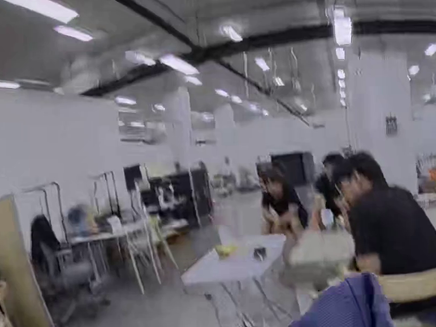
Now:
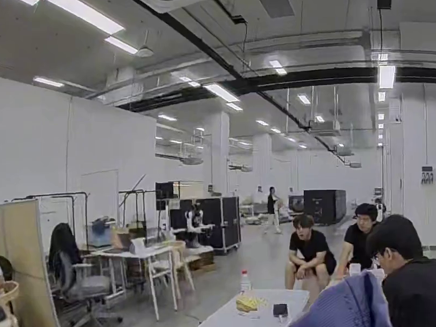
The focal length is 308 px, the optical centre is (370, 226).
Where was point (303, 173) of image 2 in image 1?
[268, 140]
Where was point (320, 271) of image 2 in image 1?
[295, 225]
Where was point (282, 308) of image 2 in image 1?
[262, 250]
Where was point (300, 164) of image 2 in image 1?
[264, 131]
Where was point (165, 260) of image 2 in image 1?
[143, 238]
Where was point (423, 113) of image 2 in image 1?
[383, 65]
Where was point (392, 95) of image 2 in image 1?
[351, 50]
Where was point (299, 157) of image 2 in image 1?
[262, 124]
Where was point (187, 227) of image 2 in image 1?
[159, 204]
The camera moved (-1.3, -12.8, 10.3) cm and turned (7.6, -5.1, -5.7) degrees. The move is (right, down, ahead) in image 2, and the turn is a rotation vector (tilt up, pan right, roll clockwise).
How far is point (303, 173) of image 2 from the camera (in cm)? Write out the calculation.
Match in image 1: (268, 140)
Lens distortion: too large to triangulate
Estimated depth ≈ 764.2 cm
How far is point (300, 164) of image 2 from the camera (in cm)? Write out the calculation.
Match in image 1: (264, 131)
Lens distortion: too large to triangulate
Estimated depth ≈ 763.7 cm
